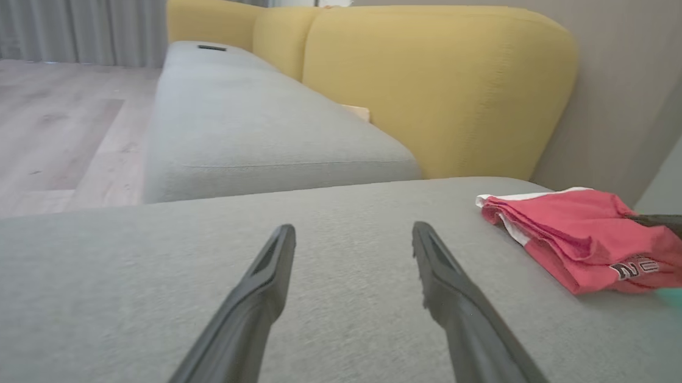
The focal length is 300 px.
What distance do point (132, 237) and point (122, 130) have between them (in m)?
1.553

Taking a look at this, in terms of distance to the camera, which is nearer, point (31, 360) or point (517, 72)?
point (31, 360)

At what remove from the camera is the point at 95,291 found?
0.613ft

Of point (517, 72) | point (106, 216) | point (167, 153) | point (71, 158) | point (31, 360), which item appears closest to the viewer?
point (31, 360)

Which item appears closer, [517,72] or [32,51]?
[517,72]

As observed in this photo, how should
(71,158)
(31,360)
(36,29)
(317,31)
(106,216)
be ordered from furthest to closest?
(36,29) > (317,31) > (71,158) > (106,216) > (31,360)

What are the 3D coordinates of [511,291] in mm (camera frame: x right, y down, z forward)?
(143, 85, 239)

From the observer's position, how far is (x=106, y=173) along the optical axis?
1084mm

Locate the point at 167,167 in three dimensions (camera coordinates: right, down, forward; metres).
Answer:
(-0.279, -0.038, 0.489)

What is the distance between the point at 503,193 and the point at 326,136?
364 millimetres

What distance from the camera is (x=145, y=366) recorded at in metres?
0.148

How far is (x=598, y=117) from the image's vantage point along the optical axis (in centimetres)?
67.5

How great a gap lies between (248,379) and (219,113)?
0.668 meters

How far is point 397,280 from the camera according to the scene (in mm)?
231

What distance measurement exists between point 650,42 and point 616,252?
2.097 feet

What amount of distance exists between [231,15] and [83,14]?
1481 millimetres

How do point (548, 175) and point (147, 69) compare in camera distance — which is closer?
point (548, 175)

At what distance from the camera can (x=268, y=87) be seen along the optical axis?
0.952 m

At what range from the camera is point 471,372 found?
6.3 centimetres

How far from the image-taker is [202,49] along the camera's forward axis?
1679 millimetres

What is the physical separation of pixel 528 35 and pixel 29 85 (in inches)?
109.89

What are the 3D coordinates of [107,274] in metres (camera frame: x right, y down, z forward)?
(-0.160, 0.057, 0.201)

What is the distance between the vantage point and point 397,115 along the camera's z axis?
84.9cm
